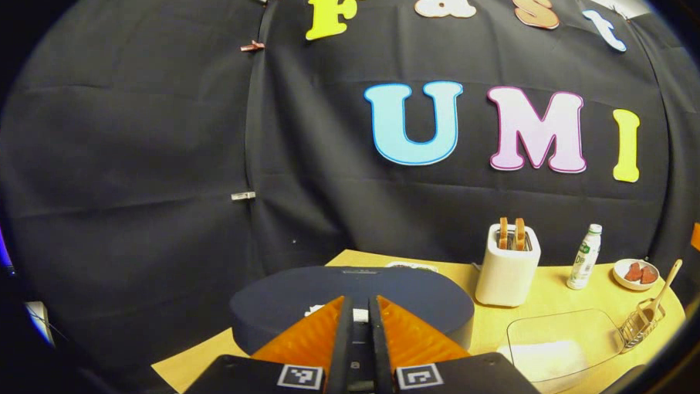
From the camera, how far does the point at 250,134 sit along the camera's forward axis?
3.035 feet

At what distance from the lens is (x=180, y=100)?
25.09 inches

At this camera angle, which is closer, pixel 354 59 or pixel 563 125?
pixel 563 125

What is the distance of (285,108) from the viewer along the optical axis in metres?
0.882

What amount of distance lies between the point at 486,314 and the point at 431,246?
0.368 meters

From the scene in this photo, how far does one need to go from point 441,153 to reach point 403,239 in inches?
13.80

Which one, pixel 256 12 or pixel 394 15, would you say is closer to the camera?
pixel 394 15

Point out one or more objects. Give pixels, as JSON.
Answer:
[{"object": "chopstick holder", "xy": [640, 322]}, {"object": "rice cooker", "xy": [421, 296]}, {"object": "wooden spoon", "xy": [668, 279]}]

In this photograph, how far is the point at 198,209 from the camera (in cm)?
76.1

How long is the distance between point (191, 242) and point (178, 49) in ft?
2.619

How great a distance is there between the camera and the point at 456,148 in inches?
27.97

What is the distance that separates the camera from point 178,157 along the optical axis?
2.218 ft

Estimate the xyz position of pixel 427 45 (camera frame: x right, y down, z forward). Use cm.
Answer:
(26.7, -59.8, 67.3)

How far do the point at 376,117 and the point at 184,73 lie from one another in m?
0.721

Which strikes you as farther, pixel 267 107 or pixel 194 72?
pixel 267 107

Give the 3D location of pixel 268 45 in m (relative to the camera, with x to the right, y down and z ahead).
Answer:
(-0.371, -0.751, 0.854)

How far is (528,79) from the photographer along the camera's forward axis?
56.3cm

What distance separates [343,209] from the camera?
0.859 meters
